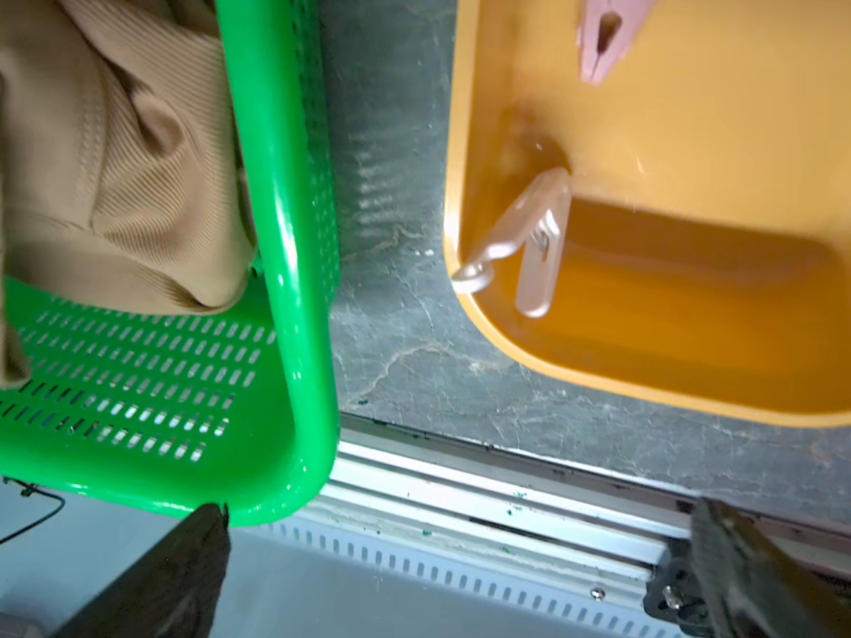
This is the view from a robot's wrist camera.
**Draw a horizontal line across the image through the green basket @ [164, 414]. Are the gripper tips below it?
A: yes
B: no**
A

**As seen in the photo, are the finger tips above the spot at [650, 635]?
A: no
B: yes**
B

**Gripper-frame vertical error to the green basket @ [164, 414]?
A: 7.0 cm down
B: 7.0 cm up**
A

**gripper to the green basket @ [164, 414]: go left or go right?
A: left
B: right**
A

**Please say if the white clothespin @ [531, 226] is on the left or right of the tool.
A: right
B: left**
A

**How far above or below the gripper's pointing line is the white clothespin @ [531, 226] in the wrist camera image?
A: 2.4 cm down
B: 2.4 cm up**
B

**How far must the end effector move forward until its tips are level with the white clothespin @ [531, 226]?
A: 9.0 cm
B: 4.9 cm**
A

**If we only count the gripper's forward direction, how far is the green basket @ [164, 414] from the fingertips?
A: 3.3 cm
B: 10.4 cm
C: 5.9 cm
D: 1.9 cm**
B

